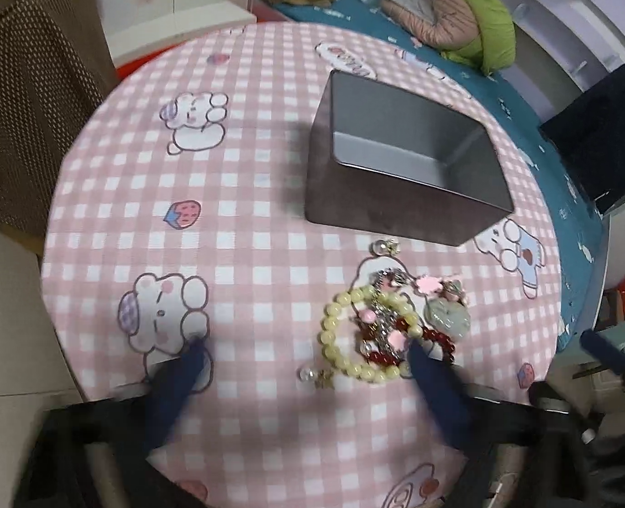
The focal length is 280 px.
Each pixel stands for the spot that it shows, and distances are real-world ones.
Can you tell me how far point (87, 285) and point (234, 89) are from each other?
214 millimetres

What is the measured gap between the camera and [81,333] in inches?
5.23

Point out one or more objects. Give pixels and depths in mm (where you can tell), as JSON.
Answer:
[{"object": "brown mesh chair", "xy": [9, 104]}, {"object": "pale green pendant", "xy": [448, 316], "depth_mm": 196}, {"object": "pink checked round table", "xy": [260, 250], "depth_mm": 182}, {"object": "empty grey box", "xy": [402, 168], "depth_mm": 235}, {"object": "cream bead bracelet", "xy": [333, 327]}]

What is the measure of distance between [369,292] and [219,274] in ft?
0.322

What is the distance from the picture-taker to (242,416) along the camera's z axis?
0.144 m

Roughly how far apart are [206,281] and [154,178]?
9.2 centimetres

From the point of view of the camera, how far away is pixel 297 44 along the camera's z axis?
280mm

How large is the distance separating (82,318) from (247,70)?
0.897ft

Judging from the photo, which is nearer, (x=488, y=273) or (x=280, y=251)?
(x=280, y=251)

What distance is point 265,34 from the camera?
27.8 cm

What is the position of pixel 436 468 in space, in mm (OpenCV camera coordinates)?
(96, 163, 152)

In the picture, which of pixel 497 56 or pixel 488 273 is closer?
pixel 488 273

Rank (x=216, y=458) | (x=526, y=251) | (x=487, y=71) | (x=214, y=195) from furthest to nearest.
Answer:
(x=487, y=71) → (x=526, y=251) → (x=214, y=195) → (x=216, y=458)

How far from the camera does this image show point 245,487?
125 mm

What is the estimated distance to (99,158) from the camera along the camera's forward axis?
0.176 m

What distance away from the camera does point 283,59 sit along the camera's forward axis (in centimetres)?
26.3

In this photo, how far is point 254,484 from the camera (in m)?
0.127

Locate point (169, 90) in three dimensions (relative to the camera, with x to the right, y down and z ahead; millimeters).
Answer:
(-139, -162, 215)
